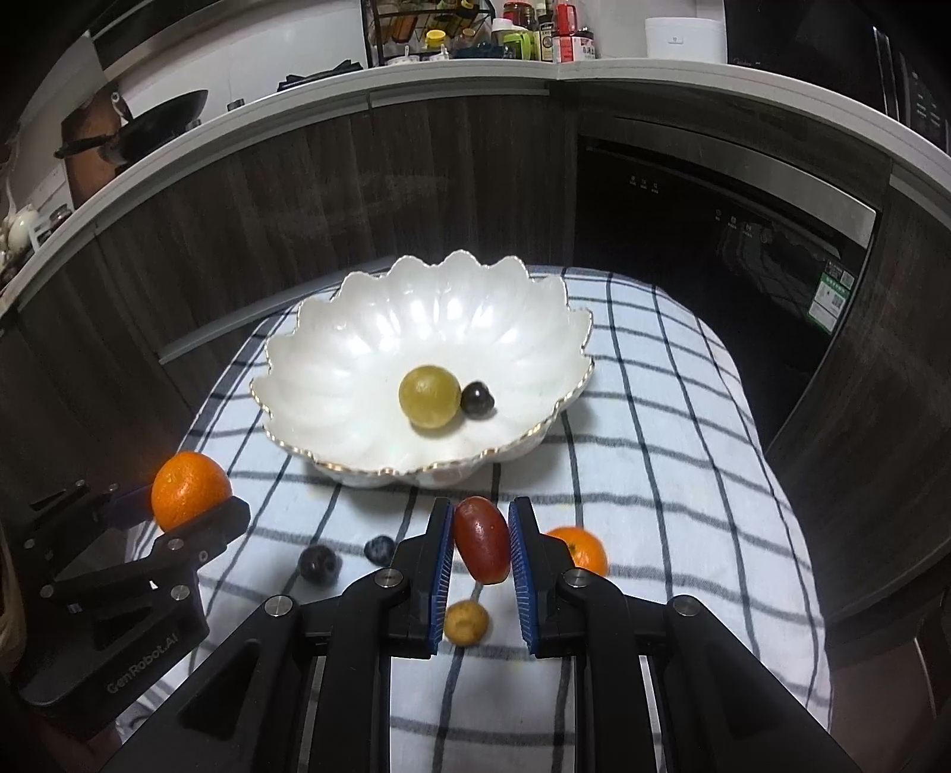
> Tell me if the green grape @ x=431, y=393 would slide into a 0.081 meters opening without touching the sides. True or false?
True
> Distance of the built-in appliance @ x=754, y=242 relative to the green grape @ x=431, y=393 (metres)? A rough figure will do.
Straight line: 0.46 meters.
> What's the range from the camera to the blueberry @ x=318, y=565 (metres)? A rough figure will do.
It's about 0.20 meters away.
